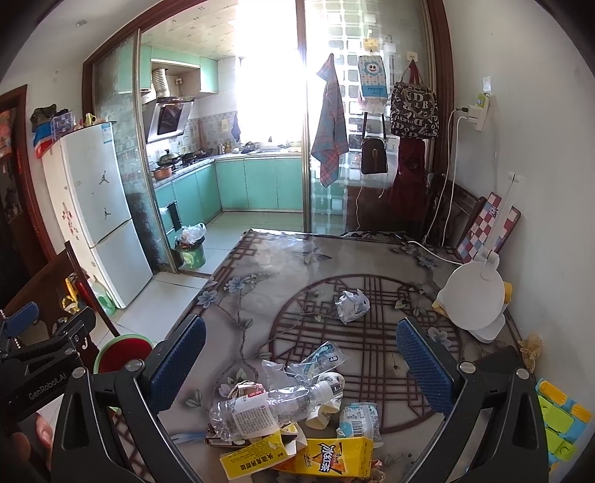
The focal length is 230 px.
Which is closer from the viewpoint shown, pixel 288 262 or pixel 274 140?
pixel 288 262

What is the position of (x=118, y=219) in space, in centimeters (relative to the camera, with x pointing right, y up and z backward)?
(-142.1, 25.4, -138.8)

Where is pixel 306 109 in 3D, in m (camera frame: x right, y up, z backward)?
(0.044, 0.744, -1.033)

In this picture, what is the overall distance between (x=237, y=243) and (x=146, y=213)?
1443 millimetres

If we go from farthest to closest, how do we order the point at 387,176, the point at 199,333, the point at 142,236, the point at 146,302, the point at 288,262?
the point at 142,236 → the point at 146,302 → the point at 387,176 → the point at 288,262 → the point at 199,333

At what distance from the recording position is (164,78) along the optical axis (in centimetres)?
174.9

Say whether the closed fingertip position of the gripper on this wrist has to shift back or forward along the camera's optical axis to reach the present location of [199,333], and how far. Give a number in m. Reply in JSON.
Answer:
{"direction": "back", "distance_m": 0.029}

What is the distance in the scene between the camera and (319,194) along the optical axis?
4.258 feet

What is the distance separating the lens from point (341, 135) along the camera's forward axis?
1.016 metres

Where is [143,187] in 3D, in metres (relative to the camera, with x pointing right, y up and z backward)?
(-1.282, 0.528, -1.533)

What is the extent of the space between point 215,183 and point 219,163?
11.12 inches

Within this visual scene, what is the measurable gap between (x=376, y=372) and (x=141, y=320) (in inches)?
67.97

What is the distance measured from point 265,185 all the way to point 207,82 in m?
1.793

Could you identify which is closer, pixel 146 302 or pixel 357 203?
pixel 357 203

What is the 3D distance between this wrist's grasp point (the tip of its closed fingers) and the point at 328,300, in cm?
43.9

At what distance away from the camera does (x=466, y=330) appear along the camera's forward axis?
1.376ft

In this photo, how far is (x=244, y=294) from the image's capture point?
58.0 cm

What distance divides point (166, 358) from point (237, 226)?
271.4 centimetres

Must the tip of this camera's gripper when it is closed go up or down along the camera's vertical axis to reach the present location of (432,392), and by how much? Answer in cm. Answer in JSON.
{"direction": "down", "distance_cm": 2.0}

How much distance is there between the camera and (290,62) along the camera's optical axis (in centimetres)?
233.5

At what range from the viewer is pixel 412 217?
1.153 m

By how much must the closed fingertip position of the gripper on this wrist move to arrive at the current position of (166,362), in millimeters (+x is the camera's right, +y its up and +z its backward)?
(-52, -6, 59)

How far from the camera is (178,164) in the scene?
2.432 metres

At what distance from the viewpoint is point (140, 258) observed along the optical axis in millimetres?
1670

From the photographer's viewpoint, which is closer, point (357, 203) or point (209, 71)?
point (357, 203)

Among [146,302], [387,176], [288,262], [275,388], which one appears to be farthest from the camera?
[146,302]

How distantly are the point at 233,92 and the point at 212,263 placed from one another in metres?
2.517
